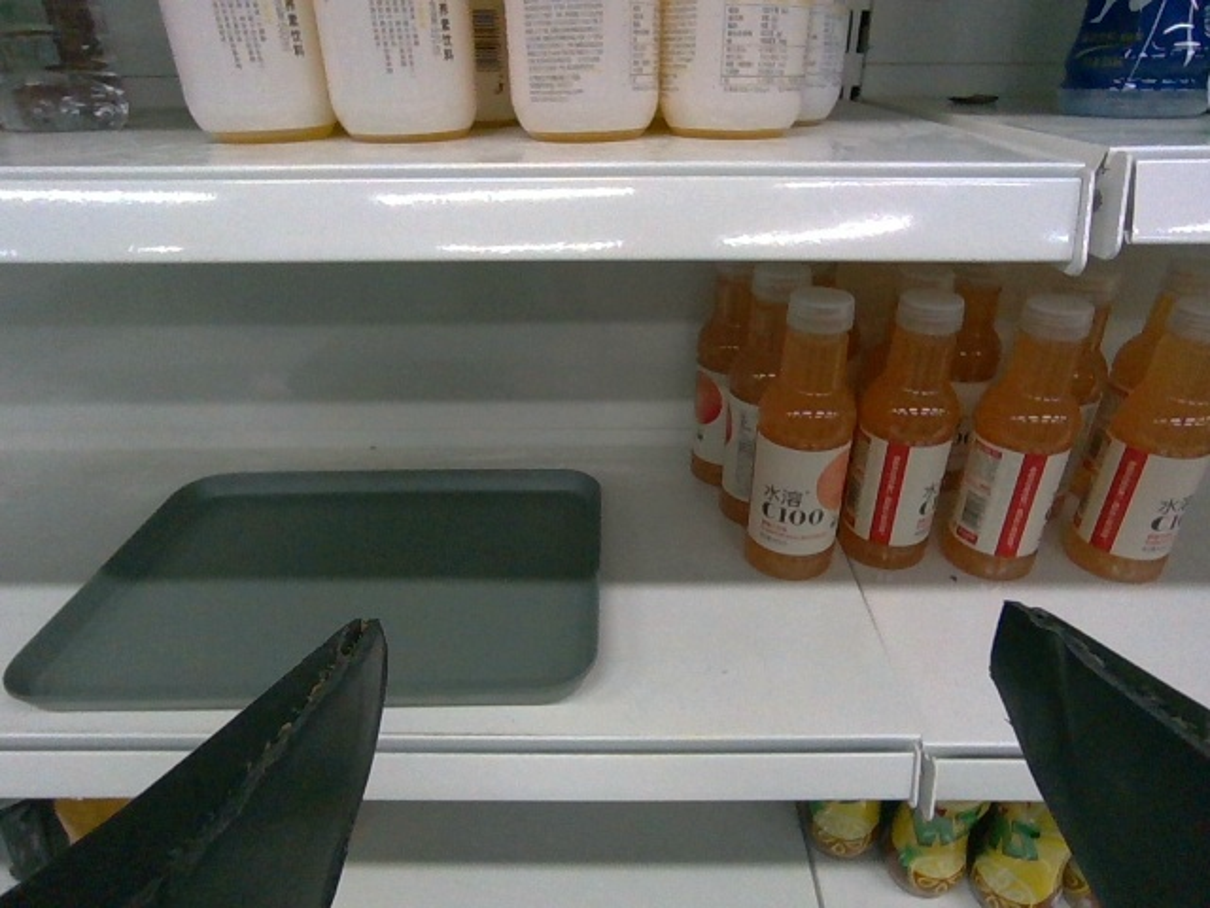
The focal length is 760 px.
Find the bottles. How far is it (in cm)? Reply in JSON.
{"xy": [908, 445], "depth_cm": 49.2}
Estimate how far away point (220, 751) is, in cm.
7.4
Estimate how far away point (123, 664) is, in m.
0.453
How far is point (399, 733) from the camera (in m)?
0.411
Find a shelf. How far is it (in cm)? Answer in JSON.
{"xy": [728, 653], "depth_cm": 46.6}
